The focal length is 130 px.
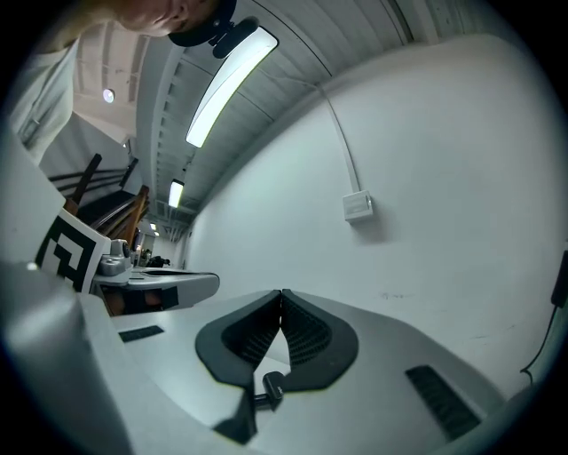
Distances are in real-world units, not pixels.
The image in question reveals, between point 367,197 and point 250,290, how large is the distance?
71.5 cm

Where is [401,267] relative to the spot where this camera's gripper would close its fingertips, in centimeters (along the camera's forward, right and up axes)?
(17.7, 31.7, -5.5)

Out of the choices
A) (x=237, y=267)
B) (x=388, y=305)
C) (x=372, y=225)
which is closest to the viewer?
(x=388, y=305)

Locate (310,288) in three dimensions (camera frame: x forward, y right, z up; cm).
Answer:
(46.1, 9.2, -22.7)

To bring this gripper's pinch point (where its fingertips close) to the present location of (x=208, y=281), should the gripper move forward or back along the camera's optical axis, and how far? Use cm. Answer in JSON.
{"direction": "forward", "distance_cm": 3.1}

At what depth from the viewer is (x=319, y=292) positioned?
43.1 centimetres

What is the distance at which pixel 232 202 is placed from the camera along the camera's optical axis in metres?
1.255

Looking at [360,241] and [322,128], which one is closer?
[360,241]

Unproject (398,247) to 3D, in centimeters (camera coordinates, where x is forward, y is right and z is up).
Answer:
(30.2, 30.9, -5.8)

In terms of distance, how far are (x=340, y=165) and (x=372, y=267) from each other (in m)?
0.401

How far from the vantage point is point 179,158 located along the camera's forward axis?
5.306ft

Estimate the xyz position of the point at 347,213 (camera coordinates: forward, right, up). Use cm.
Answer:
(39.6, 19.5, 3.9)

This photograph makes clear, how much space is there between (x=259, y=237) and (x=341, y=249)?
483mm

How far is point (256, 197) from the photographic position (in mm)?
922

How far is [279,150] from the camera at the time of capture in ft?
2.928

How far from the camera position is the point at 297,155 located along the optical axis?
2.367 ft

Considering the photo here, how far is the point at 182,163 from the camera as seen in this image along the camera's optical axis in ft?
5.667

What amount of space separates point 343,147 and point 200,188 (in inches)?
107.57

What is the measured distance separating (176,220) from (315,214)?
170.87 inches

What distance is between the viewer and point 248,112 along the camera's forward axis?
42.61 inches

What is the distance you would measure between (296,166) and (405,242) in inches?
24.03

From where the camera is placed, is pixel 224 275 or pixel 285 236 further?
pixel 224 275

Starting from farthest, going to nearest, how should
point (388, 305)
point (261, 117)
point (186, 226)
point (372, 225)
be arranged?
point (186, 226)
point (261, 117)
point (372, 225)
point (388, 305)

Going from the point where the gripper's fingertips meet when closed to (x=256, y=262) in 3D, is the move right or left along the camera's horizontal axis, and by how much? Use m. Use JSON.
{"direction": "left", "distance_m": 0.157}

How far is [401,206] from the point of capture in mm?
316

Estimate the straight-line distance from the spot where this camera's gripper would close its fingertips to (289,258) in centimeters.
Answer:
47.1

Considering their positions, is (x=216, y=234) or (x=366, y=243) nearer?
(x=366, y=243)
